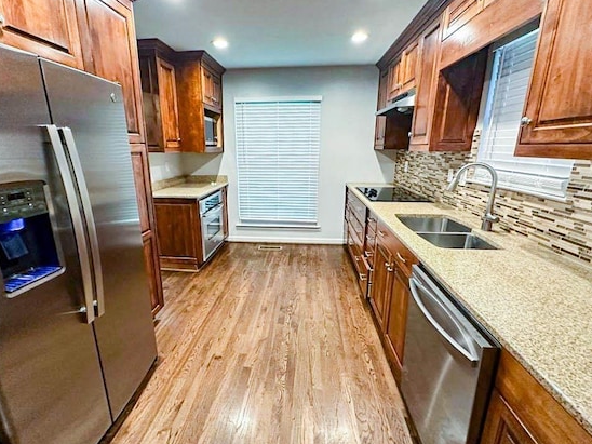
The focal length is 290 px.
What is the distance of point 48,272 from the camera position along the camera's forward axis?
1.05m

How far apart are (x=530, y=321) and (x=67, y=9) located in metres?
2.38

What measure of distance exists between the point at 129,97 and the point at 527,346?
234 cm

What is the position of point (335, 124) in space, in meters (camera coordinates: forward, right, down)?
(4.13, 0.54, -1.37)

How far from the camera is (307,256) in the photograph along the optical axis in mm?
4016

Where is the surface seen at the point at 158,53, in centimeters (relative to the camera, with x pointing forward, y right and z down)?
(295, -145, -176)

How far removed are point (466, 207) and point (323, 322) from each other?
147cm

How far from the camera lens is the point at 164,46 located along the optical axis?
301 cm

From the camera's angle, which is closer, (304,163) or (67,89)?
(67,89)

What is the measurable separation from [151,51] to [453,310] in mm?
3447

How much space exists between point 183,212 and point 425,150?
251 centimetres

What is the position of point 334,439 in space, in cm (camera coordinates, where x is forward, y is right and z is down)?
(149, 19, 111)

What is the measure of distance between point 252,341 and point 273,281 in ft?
3.49

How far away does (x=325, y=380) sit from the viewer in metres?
1.87

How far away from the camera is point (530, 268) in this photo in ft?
4.40

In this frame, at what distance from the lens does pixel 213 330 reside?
2.34 meters

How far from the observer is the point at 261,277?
335cm

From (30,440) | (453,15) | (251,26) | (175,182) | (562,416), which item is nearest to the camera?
(562,416)

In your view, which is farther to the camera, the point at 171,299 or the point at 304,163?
the point at 304,163

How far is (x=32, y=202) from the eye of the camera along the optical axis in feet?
3.22

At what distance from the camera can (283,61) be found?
11.9ft

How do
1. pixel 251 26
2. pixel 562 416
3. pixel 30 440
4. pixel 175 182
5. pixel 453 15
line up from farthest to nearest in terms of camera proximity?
pixel 175 182
pixel 251 26
pixel 453 15
pixel 30 440
pixel 562 416

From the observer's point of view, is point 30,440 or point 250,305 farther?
point 250,305
